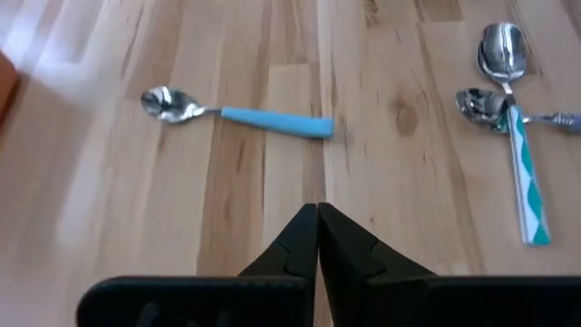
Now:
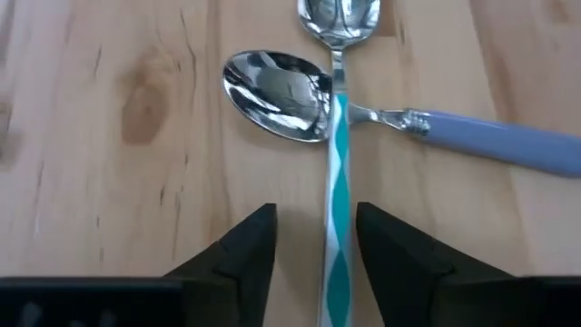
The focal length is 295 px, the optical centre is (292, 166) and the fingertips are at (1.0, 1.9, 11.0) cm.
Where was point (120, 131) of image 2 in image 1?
[397, 130]
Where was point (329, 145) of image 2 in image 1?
[512, 134]
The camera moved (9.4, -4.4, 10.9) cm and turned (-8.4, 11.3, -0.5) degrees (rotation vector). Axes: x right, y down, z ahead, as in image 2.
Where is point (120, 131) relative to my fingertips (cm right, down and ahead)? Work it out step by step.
In image 1: (397, 130)
Lens distortion: small
Without the rotation = (397, 130) rotated by (8.4, -11.3, 0.5) degrees = (337, 88)
Disparity in x = 337 - 120 = 217 px
Pixels from centre = 337 - 292 = 45 px
Depth = (focal length * move right - pixels from centre * move ahead) / disparity = (295 * 9.4 - 45 * 10.9) / 217 = (2773 - 490.5) / 217 = 2282.5 / 217 = 10.5 cm
Right of the camera = (x - centre x) * depth / focal length = (120 - 292) * 10.5 / 295 = -6.1 cm
Down from the camera = (y - centre y) * depth / focal length = (131 - 166) * 10.5 / 295 = -1.2 cm
Offset = (right, down, depth) - fingertips = (-6.1, -1.2, 10.5) - (1.0, 1.9, 11.0) = (-7.1, -3.1, -0.5) cm
Would closing now pinch that exact spot? no
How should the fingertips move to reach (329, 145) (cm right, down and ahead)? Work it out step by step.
In image 1: (512, 134)
Lens distortion: small
Without the rotation = (512, 134) rotated by (8.4, -11.3, 0.5) degrees = (437, 97)
Disparity in x = 437 - 329 = 108 px
Pixels from centre = 437 - 292 = 145 px
Depth = (focal length * move right - pixels from centre * move ahead) / disparity = (295 * 9.4 - 145 * 10.9) / 108 = (2773 - 1580.5) / 108 = 1192.5 / 108 = 11.0 cm
Right of the camera = (x - centre x) * depth / focal length = (329 - 292) * 11.0 / 295 = 1.4 cm
Down from the camera = (y - centre y) * depth / focal length = (145 - 166) * 11.0 / 295 = -0.8 cm
Offset = (right, down, depth) - fingertips = (1.4, -0.8, 11.0) - (1.0, 1.9, 11.0) = (0.4, -2.7, 0.0) cm
Would closing now pinch that exact spot? no
